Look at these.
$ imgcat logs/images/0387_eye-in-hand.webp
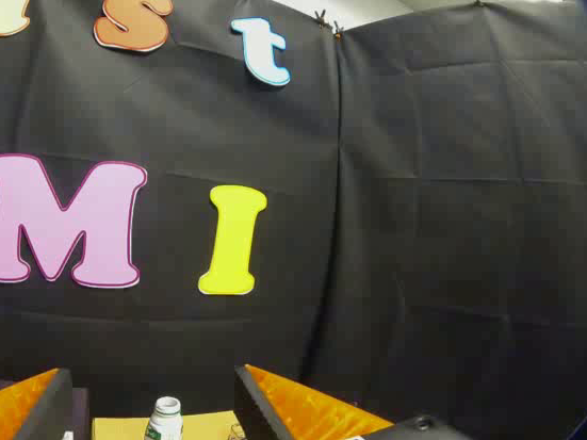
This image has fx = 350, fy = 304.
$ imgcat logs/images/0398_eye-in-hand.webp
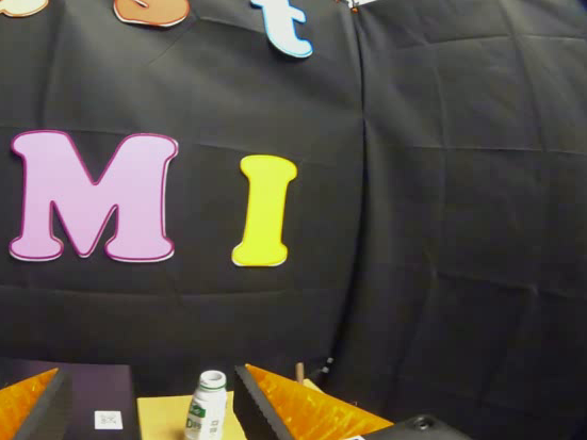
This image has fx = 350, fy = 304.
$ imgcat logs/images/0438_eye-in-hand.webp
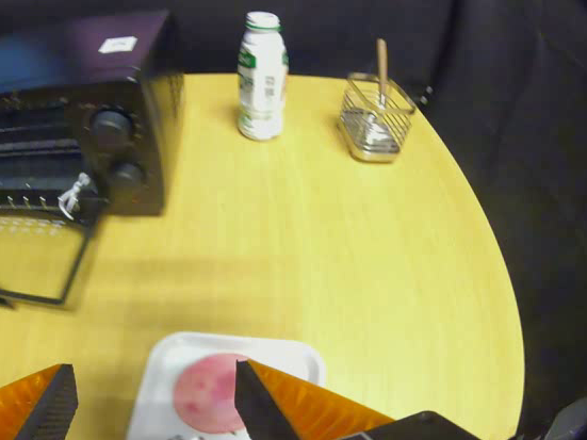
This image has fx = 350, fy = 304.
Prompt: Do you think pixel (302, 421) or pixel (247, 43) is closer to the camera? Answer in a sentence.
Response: Pixel (302, 421) is in front.

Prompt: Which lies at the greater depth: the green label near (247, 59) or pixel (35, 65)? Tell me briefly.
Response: The green label near (247, 59), I'd say.

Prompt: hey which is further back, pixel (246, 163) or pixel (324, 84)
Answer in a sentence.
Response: My answer is pixel (324, 84).

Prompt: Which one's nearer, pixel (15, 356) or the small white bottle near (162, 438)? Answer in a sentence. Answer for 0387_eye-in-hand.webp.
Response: The small white bottle near (162, 438) is nearer the lens.

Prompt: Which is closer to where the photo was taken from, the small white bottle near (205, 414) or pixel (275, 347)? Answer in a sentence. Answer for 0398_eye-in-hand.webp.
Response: Pretty sure it's the small white bottle near (205, 414).

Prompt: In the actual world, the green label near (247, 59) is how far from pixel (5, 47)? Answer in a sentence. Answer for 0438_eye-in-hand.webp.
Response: I'd say 30.6 centimetres.

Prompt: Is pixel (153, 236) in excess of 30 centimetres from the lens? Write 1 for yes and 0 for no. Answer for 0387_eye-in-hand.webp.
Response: 1

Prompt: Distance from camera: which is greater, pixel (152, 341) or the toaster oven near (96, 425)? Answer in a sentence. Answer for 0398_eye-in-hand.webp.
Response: Pixel (152, 341) is deeper.

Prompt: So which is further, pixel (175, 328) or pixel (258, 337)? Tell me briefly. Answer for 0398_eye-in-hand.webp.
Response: pixel (258, 337)

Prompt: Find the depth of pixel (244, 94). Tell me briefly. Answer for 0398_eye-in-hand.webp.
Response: Roughly 84.1 centimetres.

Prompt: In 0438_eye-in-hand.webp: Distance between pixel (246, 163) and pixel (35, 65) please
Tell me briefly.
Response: Approximately 28.6 centimetres.

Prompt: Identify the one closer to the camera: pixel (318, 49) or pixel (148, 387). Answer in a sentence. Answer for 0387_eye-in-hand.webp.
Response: The nearer one is pixel (148, 387).

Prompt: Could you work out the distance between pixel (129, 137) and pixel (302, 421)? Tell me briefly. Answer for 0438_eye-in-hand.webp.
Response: Approximately 26.3 centimetres.

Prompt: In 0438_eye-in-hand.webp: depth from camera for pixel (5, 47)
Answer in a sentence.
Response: I'd estimate 26.7 centimetres.

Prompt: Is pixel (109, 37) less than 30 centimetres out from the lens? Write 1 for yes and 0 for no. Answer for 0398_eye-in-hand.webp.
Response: 0

